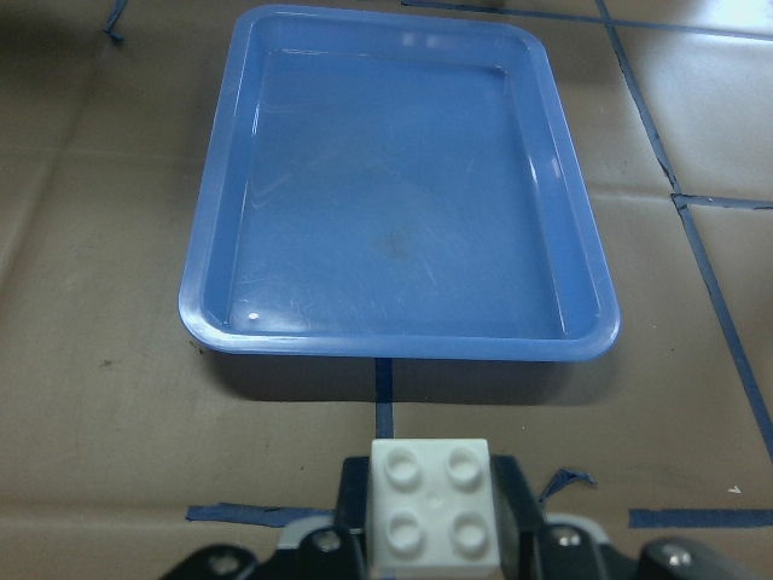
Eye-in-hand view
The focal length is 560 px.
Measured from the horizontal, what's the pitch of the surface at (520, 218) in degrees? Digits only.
1
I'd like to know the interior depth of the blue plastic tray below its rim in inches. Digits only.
1.3
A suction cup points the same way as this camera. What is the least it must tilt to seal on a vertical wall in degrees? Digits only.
57
